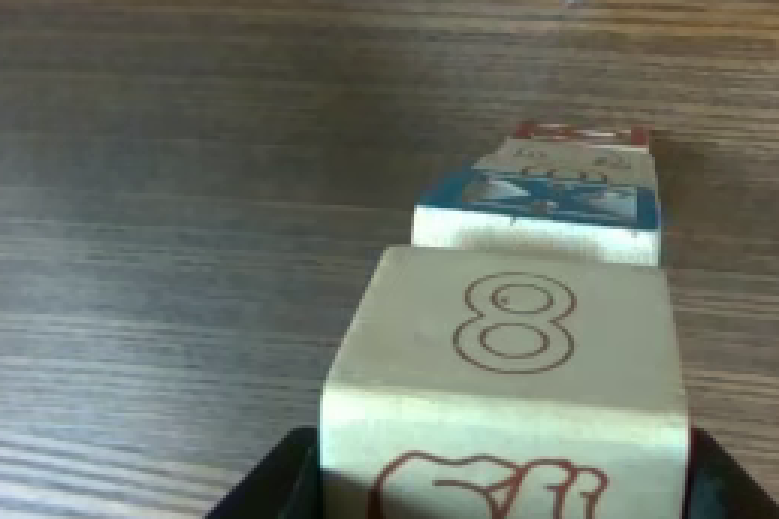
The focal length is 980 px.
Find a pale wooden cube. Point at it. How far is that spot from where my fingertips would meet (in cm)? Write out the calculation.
Where the fingertips would meet: pixel (498, 475), depth ≈ 9.5 cm
Pale wooden cube: pixel (505, 423), depth ≈ 8.1 cm
Forward = object depth - fingertip depth = 8.1 - 9.5 = -1.4 cm
Right of the fingertips ≈ 0.1 cm
Down from the fingertips ≈ -0.9 cm
Distance = √(forward² + right² + down²) = √((-1.4)² + 0.1² + (-0.9)²) = 1.7 cm
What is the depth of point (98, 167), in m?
0.255
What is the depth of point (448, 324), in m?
0.093
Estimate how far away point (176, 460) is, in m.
0.262
